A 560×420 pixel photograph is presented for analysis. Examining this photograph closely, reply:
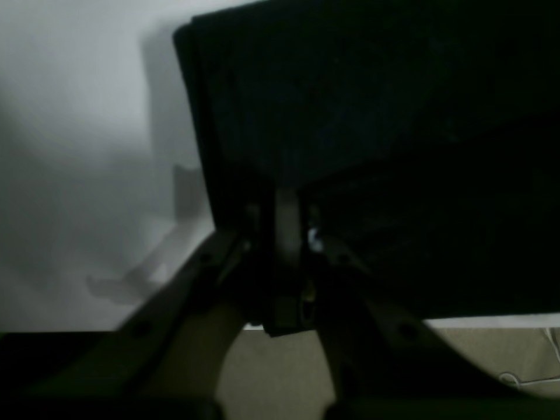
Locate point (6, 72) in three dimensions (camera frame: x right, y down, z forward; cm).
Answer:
(-14.6, -7.3, 16.6)

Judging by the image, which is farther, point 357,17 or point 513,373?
point 513,373

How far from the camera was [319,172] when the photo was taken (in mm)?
169

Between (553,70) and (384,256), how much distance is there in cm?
11.6

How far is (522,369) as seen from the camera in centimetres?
102.9

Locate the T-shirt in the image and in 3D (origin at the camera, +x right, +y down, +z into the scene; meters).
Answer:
(394, 116), at (0.056, -0.046, 0.156)

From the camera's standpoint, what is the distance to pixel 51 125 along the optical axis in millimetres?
174

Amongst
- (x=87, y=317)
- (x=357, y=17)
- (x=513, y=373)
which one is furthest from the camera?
(x=513, y=373)

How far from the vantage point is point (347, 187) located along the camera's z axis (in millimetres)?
171

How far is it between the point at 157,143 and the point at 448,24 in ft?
0.496

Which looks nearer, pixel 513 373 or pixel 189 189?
pixel 189 189

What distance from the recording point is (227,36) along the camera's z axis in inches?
5.82

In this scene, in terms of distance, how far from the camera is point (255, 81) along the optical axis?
6.07 inches

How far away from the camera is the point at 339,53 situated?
0.148 meters

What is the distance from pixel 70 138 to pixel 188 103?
0.073 meters

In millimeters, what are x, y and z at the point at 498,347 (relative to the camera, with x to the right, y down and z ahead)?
(708, 448, 1020)

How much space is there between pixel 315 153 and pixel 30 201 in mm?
179

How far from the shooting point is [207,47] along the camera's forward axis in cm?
15.0
